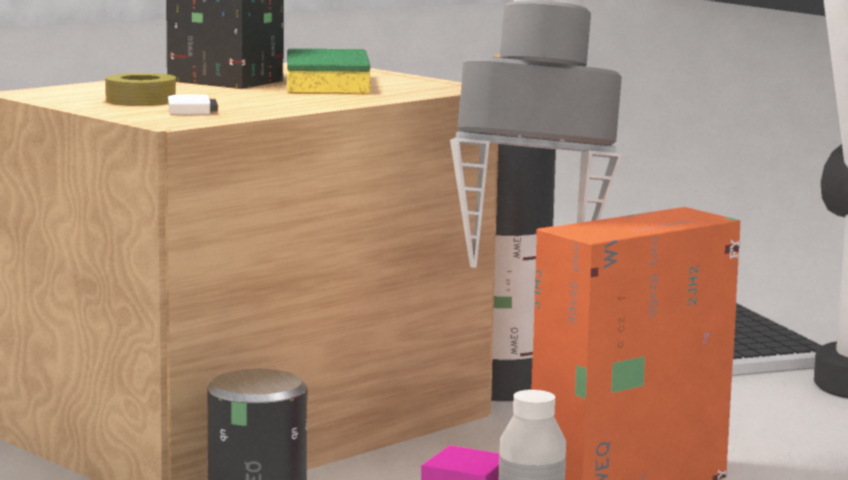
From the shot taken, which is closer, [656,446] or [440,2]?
[656,446]

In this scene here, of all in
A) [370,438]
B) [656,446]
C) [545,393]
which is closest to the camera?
[545,393]

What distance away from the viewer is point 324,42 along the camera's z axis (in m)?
4.41

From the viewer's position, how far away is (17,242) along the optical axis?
5.136 feet

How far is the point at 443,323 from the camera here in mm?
1653

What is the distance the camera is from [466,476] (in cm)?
141.5

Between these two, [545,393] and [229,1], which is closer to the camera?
[545,393]

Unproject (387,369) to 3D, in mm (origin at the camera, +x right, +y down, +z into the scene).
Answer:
(-31, 109, 1614)

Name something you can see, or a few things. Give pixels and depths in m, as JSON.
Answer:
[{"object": "bottle", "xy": [532, 440], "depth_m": 1.392}, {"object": "box", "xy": [639, 342], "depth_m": 1.476}]

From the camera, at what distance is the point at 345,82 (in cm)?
160.7

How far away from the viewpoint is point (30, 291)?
5.124ft

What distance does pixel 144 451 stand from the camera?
147.8 centimetres

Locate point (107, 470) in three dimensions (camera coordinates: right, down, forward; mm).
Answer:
(-250, 182, 1518)

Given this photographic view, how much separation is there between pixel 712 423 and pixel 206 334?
0.41 meters

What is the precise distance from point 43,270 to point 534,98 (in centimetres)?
41.6

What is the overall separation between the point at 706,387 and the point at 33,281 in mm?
548

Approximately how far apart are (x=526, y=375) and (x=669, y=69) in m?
2.38

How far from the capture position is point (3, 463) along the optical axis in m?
1.57
